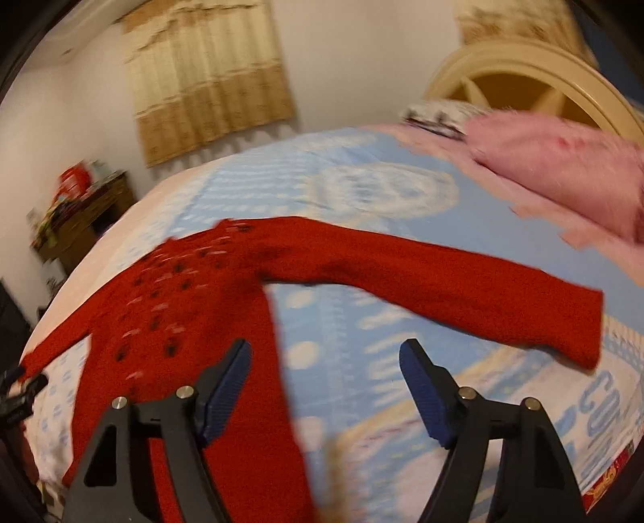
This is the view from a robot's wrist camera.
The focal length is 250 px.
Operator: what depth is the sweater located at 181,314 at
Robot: 27.3 cm
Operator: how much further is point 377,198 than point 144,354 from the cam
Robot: 20.2 cm
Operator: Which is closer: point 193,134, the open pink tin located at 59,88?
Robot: The camera can't see the open pink tin from here.
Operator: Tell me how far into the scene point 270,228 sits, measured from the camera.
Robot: 39.6 cm
